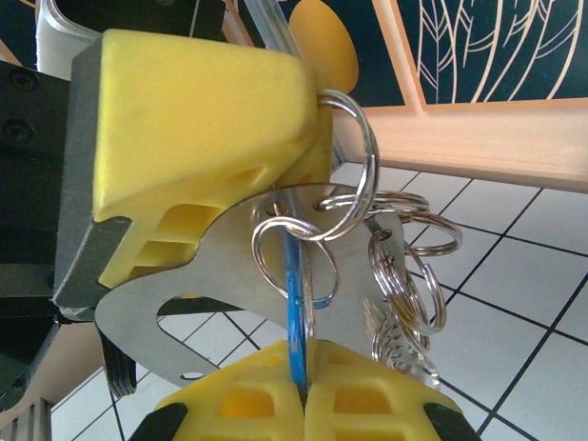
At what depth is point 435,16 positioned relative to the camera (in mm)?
483

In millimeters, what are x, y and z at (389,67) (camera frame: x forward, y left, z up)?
(591, -151, 241)

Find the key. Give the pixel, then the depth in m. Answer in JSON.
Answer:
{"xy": [296, 311], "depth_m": 0.075}

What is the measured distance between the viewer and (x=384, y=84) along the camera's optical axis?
62.3cm

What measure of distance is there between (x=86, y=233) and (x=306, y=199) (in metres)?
0.038

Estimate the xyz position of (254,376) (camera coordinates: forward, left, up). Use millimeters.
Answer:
(73, 8, -30)

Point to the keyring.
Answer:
(311, 250)

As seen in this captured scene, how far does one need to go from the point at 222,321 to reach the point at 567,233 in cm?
47.1

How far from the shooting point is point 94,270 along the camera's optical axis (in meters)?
0.071

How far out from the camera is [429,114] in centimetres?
59.2

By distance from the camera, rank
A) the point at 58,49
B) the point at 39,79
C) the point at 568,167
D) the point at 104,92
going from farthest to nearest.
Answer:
the point at 568,167 > the point at 58,49 > the point at 39,79 > the point at 104,92

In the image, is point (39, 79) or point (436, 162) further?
point (436, 162)

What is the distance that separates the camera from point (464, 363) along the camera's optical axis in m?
0.359

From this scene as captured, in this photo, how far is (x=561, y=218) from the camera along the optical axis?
1.440 feet

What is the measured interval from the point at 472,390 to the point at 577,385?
8.0cm

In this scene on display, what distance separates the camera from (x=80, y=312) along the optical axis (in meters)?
0.089

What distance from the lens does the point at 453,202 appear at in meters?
0.551

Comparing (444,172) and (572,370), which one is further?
(444,172)

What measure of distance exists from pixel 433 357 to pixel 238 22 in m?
0.642
